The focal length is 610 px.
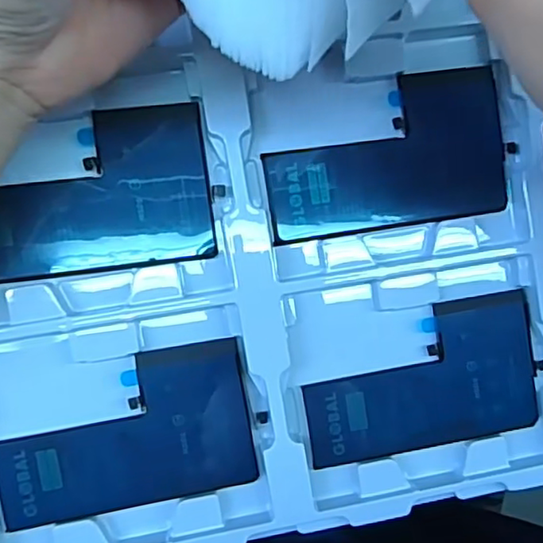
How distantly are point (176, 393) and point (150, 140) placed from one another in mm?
109

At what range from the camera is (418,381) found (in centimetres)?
27.4

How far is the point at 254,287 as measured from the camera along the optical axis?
0.26 meters

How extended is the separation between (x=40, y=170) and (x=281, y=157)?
10.0cm

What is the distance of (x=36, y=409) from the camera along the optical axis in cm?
26.4

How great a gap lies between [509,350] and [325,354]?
86mm

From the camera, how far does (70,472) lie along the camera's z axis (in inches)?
10.23

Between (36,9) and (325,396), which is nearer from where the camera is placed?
(36,9)

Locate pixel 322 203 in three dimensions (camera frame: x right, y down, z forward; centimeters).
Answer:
(2.3, -2.9, 27.2)

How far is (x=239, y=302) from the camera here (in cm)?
26.4

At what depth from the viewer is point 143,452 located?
0.859 ft

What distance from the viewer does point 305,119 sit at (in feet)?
0.90

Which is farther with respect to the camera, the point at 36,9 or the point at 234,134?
the point at 234,134

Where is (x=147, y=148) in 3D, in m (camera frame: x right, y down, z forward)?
(-0.052, -0.051, 0.267)

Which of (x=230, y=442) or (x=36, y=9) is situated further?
(x=230, y=442)

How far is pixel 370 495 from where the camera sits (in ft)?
0.88

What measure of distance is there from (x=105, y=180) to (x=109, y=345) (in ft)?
0.23

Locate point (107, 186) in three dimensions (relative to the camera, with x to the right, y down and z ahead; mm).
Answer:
(-68, -35, 265)

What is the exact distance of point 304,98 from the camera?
275 millimetres

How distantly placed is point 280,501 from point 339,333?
0.08m

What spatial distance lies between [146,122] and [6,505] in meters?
0.17
